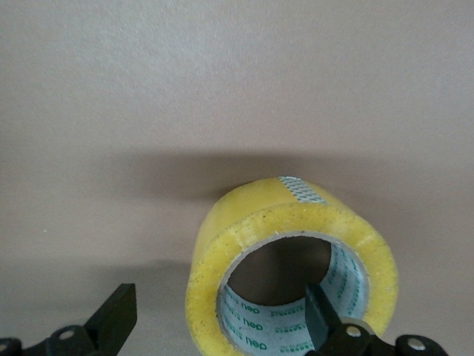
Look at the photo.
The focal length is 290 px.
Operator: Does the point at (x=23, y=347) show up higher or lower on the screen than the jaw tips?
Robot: Lower.
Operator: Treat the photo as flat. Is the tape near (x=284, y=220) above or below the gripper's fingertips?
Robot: Above.
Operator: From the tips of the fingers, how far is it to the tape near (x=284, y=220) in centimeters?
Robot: About 6.5 centimeters.
